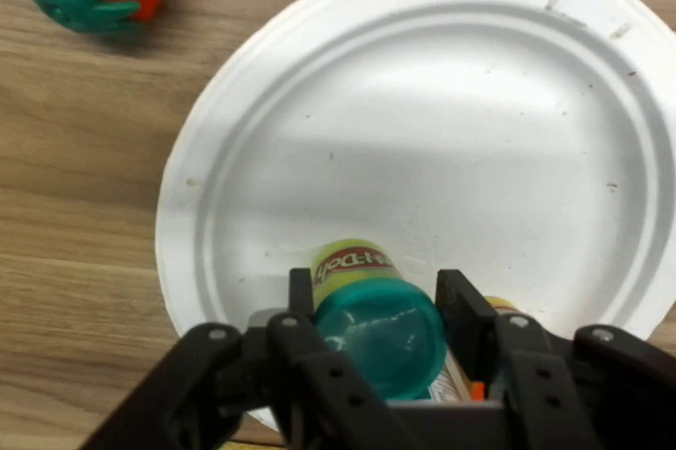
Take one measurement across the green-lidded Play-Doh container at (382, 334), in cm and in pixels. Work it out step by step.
Physical size ≈ 6.7 cm
Edge pixels: (315, 257), (436, 378)
Apparent size = sqrt((436 - 315)^2 + (378 - 257)^2) = 171 px
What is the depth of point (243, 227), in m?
0.195
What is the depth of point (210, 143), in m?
0.165
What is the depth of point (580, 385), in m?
0.115
